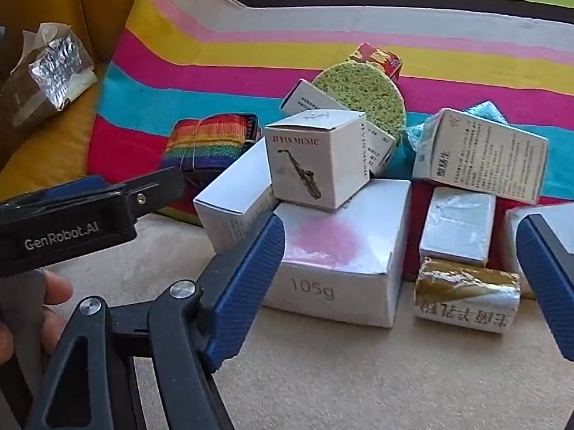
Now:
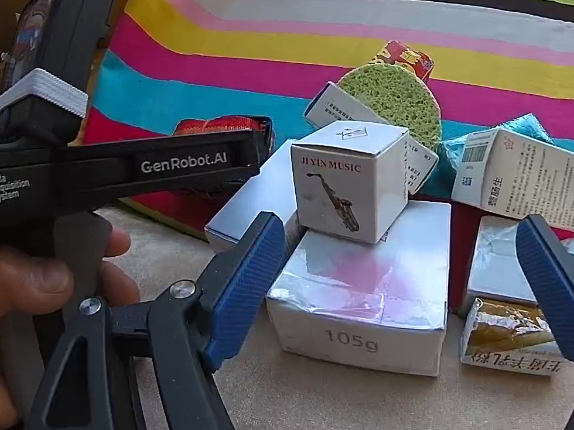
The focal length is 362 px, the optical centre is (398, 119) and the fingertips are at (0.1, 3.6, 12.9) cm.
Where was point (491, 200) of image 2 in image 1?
[440, 171]
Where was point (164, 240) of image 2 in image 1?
[161, 225]
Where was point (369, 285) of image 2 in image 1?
[329, 242]
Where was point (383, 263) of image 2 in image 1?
[342, 225]
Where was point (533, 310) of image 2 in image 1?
[481, 271]
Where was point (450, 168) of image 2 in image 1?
[412, 150]
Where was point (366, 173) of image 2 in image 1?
[323, 146]
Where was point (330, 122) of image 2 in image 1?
[300, 111]
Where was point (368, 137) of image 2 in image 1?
[328, 118]
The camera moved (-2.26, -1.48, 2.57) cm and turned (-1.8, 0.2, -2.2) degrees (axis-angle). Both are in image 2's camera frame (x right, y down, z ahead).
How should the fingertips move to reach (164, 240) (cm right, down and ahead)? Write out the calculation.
In image 1: (161, 225)
Lens distortion: too large to triangulate
Estimated depth ~ 19.2 cm
Right of the camera ~ -15.4 cm
Down from the camera ~ 7.9 cm
Offset = (right, down, depth) - fingertips = (-15.4, 7.9, 19.2) - (0.1, 3.6, 12.9) = (-15.5, 4.3, 6.3) cm
Would closing now pinch that exact spot? no
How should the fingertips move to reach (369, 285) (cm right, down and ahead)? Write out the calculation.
In image 1: (329, 242)
Lens distortion: too large to triangulate
Estimated depth ~ 12.4 cm
Right of the camera ~ -1.1 cm
Down from the camera ~ 6.1 cm
Offset = (right, down, depth) - fingertips = (-1.1, 6.1, 12.4) - (0.1, 3.6, 12.9) = (-1.2, 2.5, -0.5) cm
Would closing now pinch that exact spot? no
